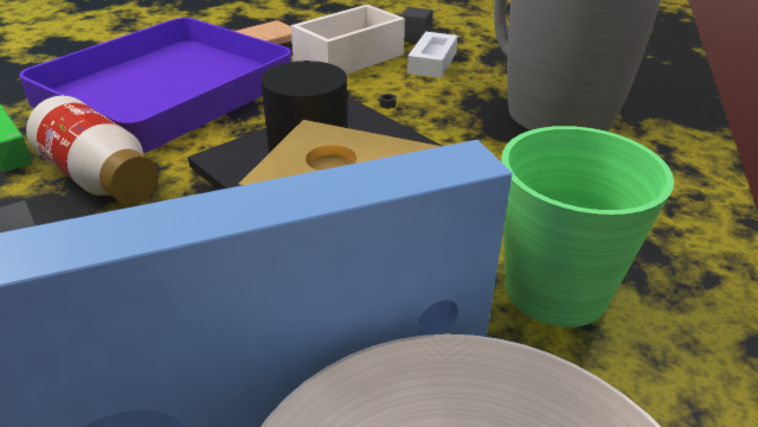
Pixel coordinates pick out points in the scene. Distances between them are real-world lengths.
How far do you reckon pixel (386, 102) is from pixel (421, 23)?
14.4 cm
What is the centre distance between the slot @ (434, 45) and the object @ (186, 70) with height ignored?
23.2 cm
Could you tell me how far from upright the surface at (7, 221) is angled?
90 deg
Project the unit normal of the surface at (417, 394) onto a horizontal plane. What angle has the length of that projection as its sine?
56 deg
